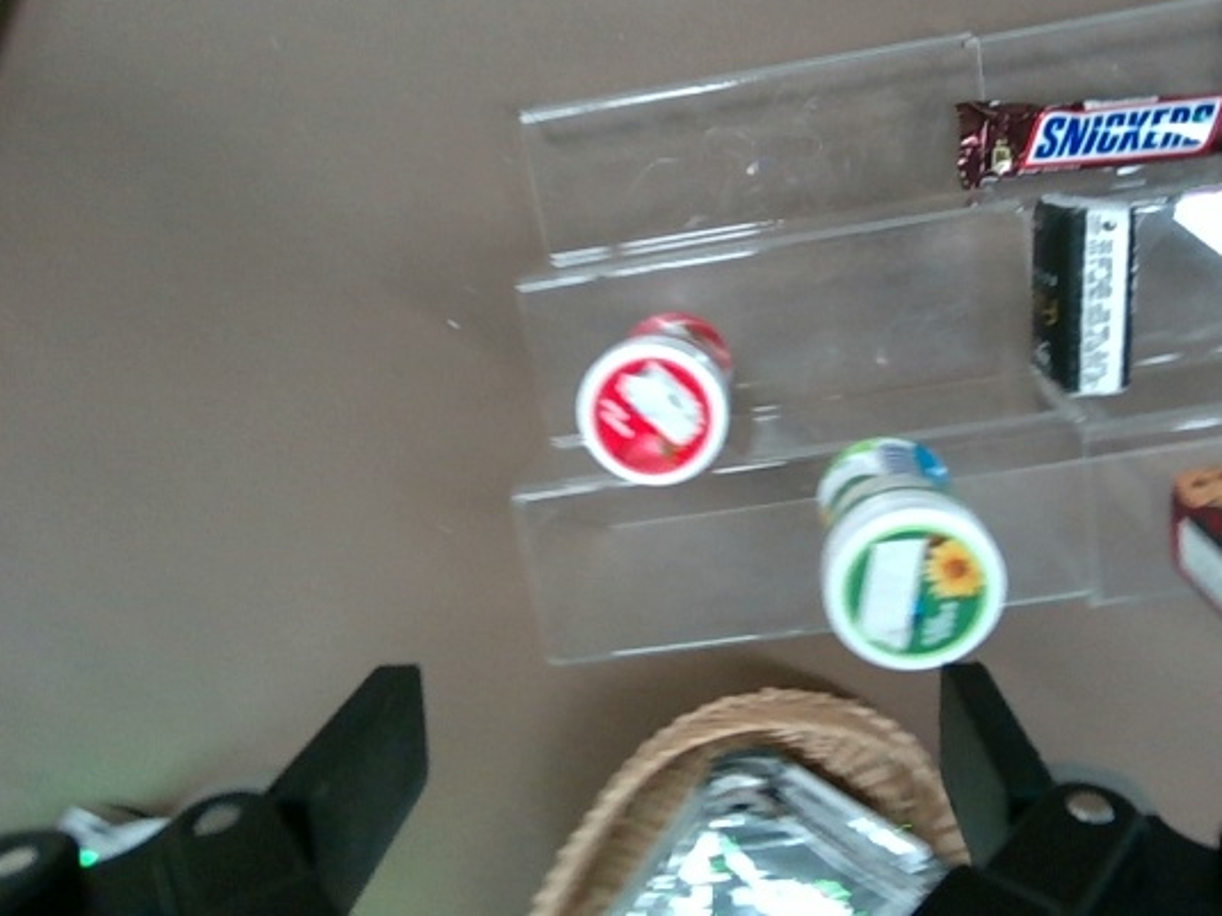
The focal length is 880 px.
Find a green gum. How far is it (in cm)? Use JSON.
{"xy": [910, 574], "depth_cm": 26.6}
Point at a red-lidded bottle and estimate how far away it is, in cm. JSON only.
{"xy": [652, 403], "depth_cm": 32.2}
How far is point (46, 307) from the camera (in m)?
0.502
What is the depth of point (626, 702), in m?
0.542
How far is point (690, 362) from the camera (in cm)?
31.9
